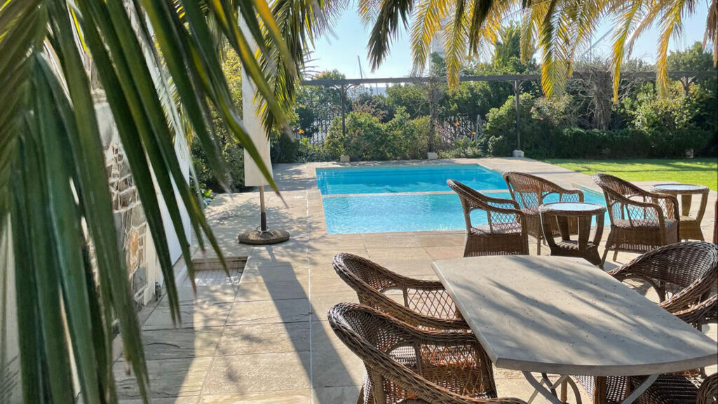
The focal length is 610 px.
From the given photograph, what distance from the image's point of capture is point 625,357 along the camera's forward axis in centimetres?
185

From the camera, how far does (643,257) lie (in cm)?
302

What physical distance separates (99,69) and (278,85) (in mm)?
3779

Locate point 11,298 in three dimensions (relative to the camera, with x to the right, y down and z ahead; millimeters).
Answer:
(-1334, 370, 2330)

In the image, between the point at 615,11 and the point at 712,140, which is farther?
the point at 712,140

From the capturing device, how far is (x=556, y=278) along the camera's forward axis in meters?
2.71

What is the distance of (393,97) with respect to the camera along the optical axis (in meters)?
18.7

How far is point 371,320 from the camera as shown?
240 cm

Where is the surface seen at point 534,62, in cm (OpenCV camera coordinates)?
(619, -493, 2139)

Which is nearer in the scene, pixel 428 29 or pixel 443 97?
pixel 428 29

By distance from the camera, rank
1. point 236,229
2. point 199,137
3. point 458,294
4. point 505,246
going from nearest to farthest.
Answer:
point 199,137 → point 458,294 → point 505,246 → point 236,229

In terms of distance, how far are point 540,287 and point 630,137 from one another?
1579 cm

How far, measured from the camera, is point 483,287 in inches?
103

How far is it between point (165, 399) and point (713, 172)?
43.6ft

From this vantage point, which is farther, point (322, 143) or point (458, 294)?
point (322, 143)

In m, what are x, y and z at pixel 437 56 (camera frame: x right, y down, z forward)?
(3.06, -5.69, 23.72)

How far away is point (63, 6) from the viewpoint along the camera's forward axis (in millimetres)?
719

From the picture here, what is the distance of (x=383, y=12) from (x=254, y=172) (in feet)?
7.07

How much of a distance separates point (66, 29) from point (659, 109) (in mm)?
18083

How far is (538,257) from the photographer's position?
10.2 feet

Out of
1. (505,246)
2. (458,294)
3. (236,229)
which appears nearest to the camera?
(458,294)

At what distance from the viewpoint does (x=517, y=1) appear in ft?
21.9

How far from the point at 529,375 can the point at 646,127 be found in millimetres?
16453
